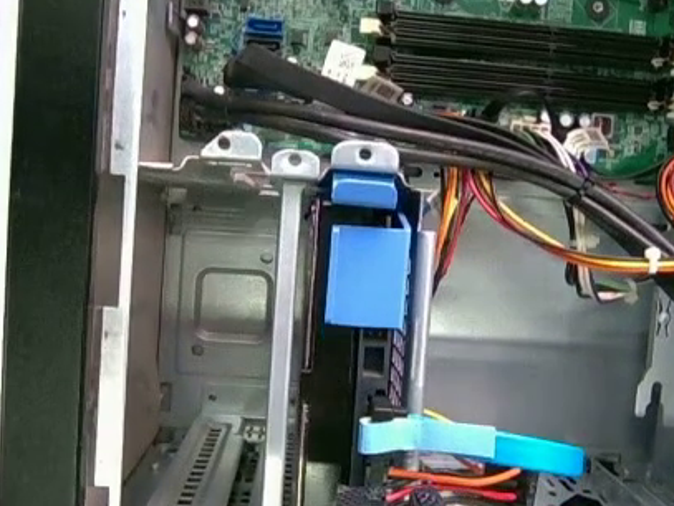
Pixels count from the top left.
So is the disk seen at column 355, row 381 further from the camera than 10 cm, would you say?

yes

So is the red-and-yellow power plug seen at column 459, row 488 further from the camera than 31 cm, would you say?

no

Could you figure out which of the spot at column 274, row 85 and the spot at column 110, row 371 is farther away? Reply in plain English.

Of the spot at column 274, row 85 and the spot at column 110, row 371, the one sitting further away is the spot at column 274, row 85.

